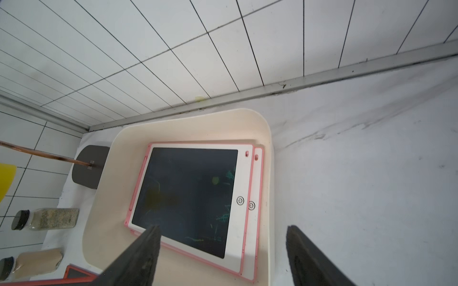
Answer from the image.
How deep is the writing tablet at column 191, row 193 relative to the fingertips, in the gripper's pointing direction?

The writing tablet at column 191, row 193 is 17.5 cm ahead.

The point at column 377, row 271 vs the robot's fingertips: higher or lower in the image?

In the image, the point at column 377, row 271 appears lower than the robot's fingertips.

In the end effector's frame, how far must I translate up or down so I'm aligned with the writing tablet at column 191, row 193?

Move the gripper 13.2 cm down.

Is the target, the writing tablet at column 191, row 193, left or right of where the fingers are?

Going by the photo, left.

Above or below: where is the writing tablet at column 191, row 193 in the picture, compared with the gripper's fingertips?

In the picture, the writing tablet at column 191, row 193 is above the gripper's fingertips.

